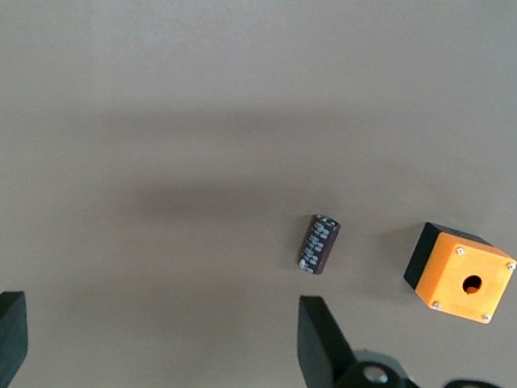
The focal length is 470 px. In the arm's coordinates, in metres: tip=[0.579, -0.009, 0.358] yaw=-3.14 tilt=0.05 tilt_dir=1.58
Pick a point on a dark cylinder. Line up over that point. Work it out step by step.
Dark cylinder: pixel (320, 245)
Where the gripper would land: (184, 138)
Gap right in the image ≈ 0.150 m
Gap up in the image ≈ -0.119 m
Image right, in the arm's axes = (cos(yaw), sin(yaw)) = (cos(-3.14), sin(-3.14)) = (-1.000, -0.002)
Image up, in the arm's axes = (-sin(yaw), cos(yaw)) = (0.002, -1.000)
Move = gap right × image right + gap up × image up = 0.150 × (-1.000, -0.002) + (-0.119) × (0.002, -1.000) = (-0.150, 0.119) m
New position = tip + move = (0.579, -0.009) + (-0.150, 0.119) = (0.429, 0.110) m
Length of the move = √((-0.150)² + 0.119²) = 0.191 m
Already lined up (within 0.02 m)? 0.191 ≥ 0.02, so no
